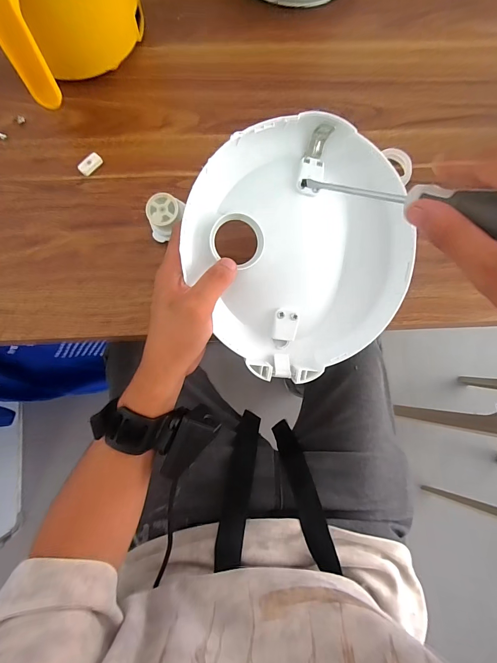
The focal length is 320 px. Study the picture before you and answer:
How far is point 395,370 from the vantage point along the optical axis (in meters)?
1.04

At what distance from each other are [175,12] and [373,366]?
0.54 m

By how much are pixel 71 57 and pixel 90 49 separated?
0.083 feet

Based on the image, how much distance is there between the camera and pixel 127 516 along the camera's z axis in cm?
30.8

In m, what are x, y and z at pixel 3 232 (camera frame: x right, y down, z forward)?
(-0.258, -0.104, 0.341)

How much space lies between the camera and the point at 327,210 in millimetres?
302

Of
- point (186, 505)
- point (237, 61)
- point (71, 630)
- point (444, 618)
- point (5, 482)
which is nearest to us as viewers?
point (71, 630)

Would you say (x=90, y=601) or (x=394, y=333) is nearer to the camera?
(x=90, y=601)

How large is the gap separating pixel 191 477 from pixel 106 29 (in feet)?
1.76

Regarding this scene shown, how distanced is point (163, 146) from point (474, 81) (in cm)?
38.4

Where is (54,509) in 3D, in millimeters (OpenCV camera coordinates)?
(-171, 157, 286)

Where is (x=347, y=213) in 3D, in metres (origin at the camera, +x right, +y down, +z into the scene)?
(0.094, -0.113, 0.310)

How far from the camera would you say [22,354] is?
0.80 m

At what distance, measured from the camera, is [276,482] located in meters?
0.45

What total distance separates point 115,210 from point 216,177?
14.3 centimetres

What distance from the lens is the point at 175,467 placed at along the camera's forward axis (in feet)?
0.97

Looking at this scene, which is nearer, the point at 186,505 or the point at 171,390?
the point at 171,390

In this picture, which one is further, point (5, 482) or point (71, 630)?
point (5, 482)

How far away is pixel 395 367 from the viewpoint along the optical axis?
1041 millimetres

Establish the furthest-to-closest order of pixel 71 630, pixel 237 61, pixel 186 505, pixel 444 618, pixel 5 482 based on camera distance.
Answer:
pixel 5 482
pixel 444 618
pixel 186 505
pixel 237 61
pixel 71 630

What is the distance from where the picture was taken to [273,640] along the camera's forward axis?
26.2 cm

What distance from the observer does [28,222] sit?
13.52 inches

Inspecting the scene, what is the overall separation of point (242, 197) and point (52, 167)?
0.23 metres
